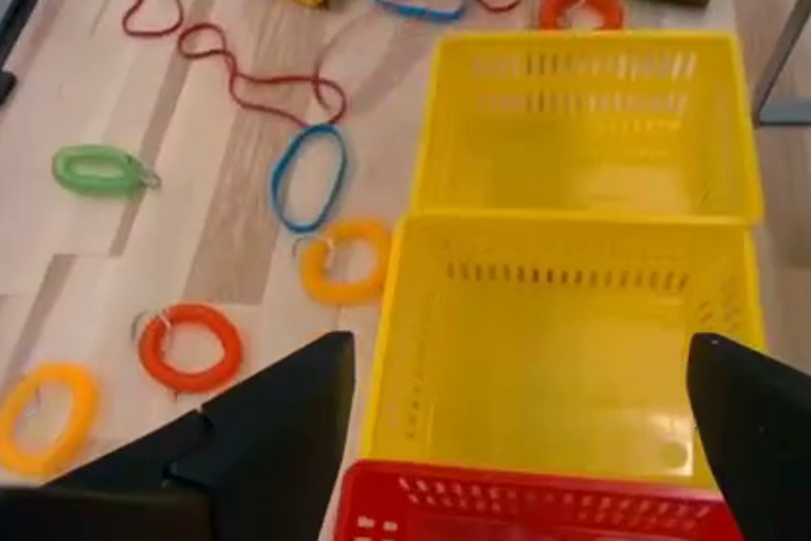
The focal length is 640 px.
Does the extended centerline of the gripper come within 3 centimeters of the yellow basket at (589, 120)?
no
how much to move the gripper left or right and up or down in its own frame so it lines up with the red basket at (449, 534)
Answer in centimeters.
It's 1.6 centimeters left and 15.6 centimeters down.
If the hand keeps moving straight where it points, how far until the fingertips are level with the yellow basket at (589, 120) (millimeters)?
Still 274 millimeters.
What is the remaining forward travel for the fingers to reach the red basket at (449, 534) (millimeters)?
Roughly 119 millimeters ahead of the tips.
